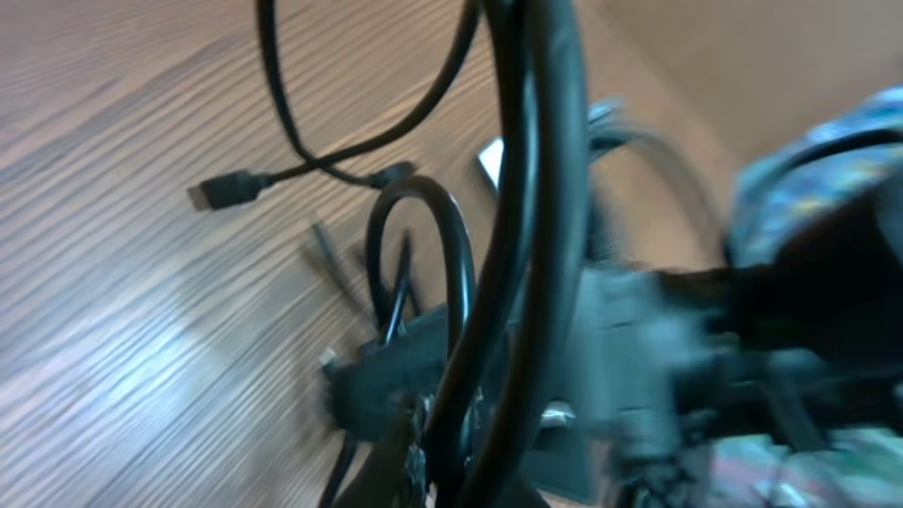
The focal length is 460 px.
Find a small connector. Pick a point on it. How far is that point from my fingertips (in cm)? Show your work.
Where the fingertips would meet: pixel (448, 417), depth ≈ 9.5 cm
Small connector: pixel (233, 189), depth ≈ 31.7 cm
Forward = object depth - fingertip depth = 31.7 - 9.5 = 22.2 cm
Right of the fingertips ≈ -15.1 cm
Down from the fingertips ≈ -7.9 cm
Straight-line distance = √(forward² + right² + down²) = √(22.2² + (-15.1)² + (-7.9)²) = 28.0 cm
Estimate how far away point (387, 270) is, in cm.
35.4
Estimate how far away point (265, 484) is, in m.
0.26
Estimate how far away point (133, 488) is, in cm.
22.7
